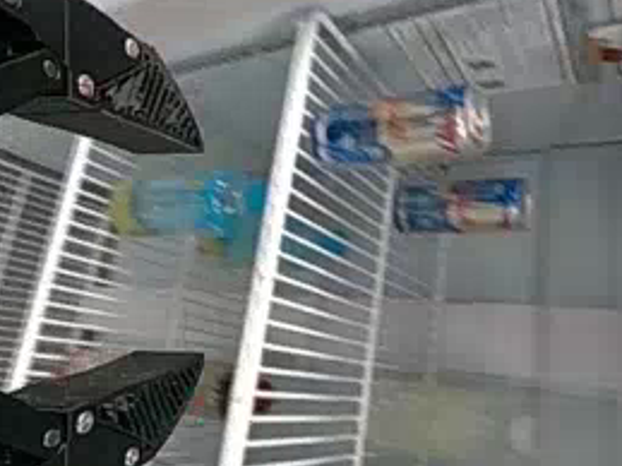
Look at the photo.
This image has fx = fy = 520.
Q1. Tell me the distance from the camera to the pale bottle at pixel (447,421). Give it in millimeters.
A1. 440mm

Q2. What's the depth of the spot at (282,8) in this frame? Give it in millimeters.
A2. 459mm

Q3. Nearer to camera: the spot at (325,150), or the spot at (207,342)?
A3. The spot at (325,150)

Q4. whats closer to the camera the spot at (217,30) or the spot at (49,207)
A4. The spot at (217,30)

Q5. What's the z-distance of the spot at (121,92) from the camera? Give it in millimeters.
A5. 147mm

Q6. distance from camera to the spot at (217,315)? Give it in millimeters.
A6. 770mm

